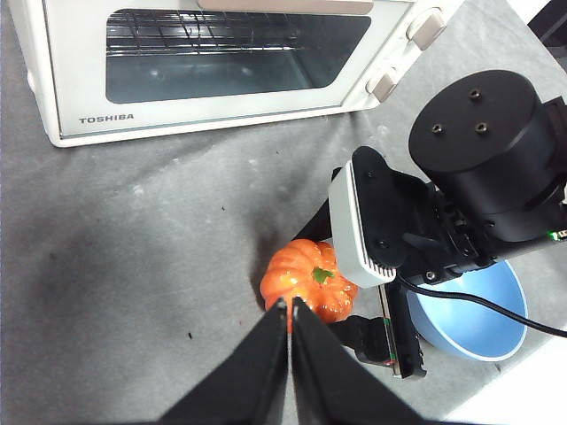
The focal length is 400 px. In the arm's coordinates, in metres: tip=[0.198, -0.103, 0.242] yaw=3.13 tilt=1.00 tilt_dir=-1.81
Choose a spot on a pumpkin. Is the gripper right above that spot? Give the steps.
Pumpkin: pixel (301, 277)
Going straight down, the gripper lands at: (193, 415)
Offset right in the image ≈ 0.064 m
Offset up in the image ≈ 0.091 m
Image right, in the arm's axes = (cos(yaw), sin(yaw)) = (cos(3.13), sin(3.13)) = (-1.000, 0.012)
Image up, in the arm's axes = (-sin(yaw), cos(yaw)) = (-0.012, -1.000)
Move = offset right * image right + offset up * image up = 0.064 * (-1.000, 0.012) + 0.091 * (-0.012, -1.000) = (-0.065, -0.090) m
New position = tip + move = (0.198, -0.103) + (-0.065, -0.090) = (0.133, -0.193) m
Distance to move = sqrt((-0.065)^2 + (-0.090)^2) = 0.111 m
Lined up (within 0.02 m)? 0.111 >= 0.02, so no
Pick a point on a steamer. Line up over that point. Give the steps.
Steamer: pixel (178, 118)
Going straight down, the gripper lands at: (193, 415)
Offset right in the image ≈ -0.052 m
Offset up in the image ≈ 0.229 m
Image right, in the arm's axes = (cos(yaw), sin(yaw)) = (cos(3.13), sin(3.13)) = (-1.000, 0.012)
Image up, in the arm's axes = (-sin(yaw), cos(yaw)) = (-0.012, -1.000)
Move = offset right * image right + offset up * image up = -0.052 * (-1.000, 0.012) + 0.229 * (-0.012, -1.000) = (0.049, -0.230) m
New position = tip + move = (0.198, -0.103) + (0.049, -0.230) = (0.247, -0.333) m
Distance to move = sqrt(0.049^2 + (-0.230)^2) = 0.235 m
Lined up already (within 0.02 m)? 0.235 >= 0.02, so no
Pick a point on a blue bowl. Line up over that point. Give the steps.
Blue bowl: pixel (478, 313)
Going straight down, the gripper lands at: (193, 415)
Offset right in the image ≈ 0.282 m
Offset up in the image ≈ 0.106 m
Image right, in the arm's axes = (cos(yaw), sin(yaw)) = (cos(3.13), sin(3.13)) = (-1.000, 0.012)
Image up, in the arm's axes = (-sin(yaw), cos(yaw)) = (-0.012, -1.000)
Move = offset right * image right + offset up * image up = 0.282 * (-1.000, 0.012) + 0.106 * (-0.012, -1.000) = (-0.283, -0.103) m
New position = tip + move = (0.198, -0.103) + (-0.283, -0.103) = (-0.085, -0.206) m
Distance to move = sqrt((-0.283)^2 + (-0.103)^2) = 0.301 m
Lined up already (within 0.02 m)? 0.301 >= 0.02, so no
